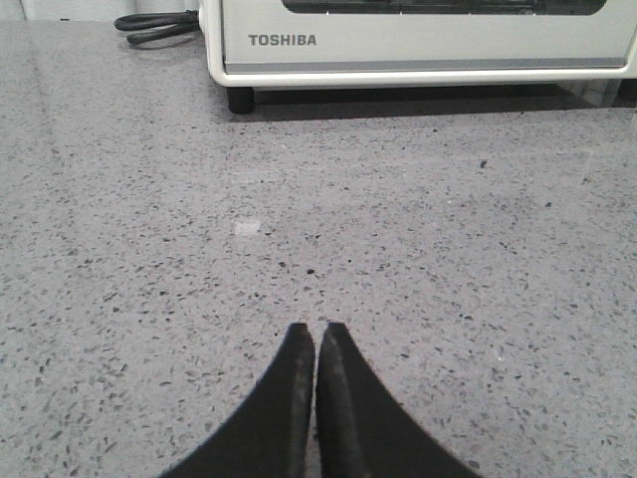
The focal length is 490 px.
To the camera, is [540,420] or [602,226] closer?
[540,420]

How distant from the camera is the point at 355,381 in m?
0.09

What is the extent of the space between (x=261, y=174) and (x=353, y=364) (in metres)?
0.19

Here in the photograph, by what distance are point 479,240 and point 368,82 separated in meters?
0.13

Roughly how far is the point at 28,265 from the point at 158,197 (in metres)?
0.07

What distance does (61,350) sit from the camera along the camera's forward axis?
17.2 cm

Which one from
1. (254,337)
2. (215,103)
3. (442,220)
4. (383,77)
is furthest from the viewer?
(215,103)

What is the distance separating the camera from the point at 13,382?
0.529ft

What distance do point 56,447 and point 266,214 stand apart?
0.417ft

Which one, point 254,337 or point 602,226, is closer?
point 254,337

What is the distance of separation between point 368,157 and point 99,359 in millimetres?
177

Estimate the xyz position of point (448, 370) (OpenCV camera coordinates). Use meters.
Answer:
(0.044, 0.052, 0.169)

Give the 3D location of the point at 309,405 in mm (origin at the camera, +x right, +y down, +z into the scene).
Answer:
(-2, 30, 79)

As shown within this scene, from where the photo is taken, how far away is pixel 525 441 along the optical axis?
0.489ft

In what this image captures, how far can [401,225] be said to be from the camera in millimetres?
232

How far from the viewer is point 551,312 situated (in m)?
0.19

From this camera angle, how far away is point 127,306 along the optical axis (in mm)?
189

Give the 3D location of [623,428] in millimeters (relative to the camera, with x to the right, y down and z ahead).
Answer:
(94, 65, 153)

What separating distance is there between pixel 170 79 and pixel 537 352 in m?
0.33

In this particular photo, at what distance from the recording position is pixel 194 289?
0.20 metres

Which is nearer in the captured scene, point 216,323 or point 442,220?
point 216,323

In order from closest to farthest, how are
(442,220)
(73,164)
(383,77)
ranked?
(442,220) < (73,164) < (383,77)

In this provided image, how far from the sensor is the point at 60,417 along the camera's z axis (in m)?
0.15
